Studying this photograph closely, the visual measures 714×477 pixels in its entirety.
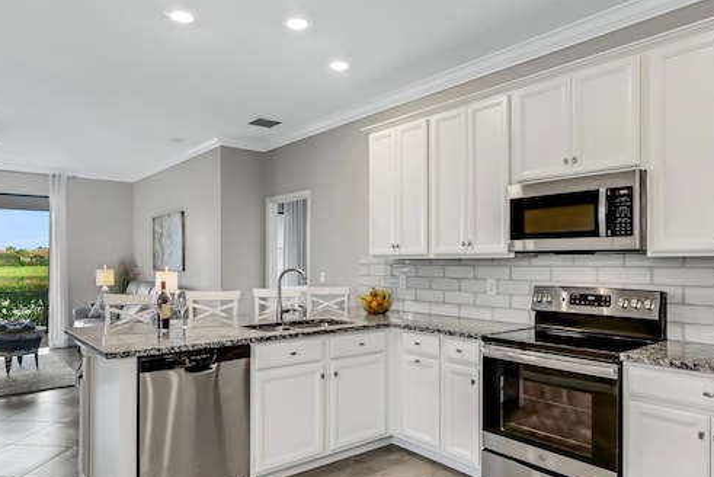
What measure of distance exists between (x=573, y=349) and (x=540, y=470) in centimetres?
70

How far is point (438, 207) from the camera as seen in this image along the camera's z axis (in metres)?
3.59

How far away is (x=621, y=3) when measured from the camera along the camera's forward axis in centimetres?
287

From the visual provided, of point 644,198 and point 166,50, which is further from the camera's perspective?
point 166,50

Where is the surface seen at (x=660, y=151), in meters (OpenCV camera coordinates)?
(1.51, -0.43, 2.52)

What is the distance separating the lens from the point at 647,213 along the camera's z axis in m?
2.56

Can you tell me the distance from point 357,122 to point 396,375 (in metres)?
2.44

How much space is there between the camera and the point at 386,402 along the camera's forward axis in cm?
362

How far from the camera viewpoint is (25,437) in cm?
385

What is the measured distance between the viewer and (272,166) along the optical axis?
6.00 metres

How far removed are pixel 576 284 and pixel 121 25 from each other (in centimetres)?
322

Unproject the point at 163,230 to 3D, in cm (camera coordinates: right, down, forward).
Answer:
(-282, -11, 730)

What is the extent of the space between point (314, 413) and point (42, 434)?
7.71 feet

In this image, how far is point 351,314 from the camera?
426 centimetres

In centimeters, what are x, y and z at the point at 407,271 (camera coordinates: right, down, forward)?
(43, 28, 426)

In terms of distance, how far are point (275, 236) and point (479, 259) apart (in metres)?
3.03

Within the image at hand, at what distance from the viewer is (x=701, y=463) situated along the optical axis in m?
2.12

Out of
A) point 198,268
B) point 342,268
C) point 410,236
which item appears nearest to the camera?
point 410,236

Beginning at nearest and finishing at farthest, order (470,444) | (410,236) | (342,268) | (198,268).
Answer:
(470,444)
(410,236)
(342,268)
(198,268)

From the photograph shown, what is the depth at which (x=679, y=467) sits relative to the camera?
86.2 inches

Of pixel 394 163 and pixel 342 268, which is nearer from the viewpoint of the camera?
pixel 394 163

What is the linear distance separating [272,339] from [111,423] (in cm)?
95

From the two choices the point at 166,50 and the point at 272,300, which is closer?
the point at 166,50
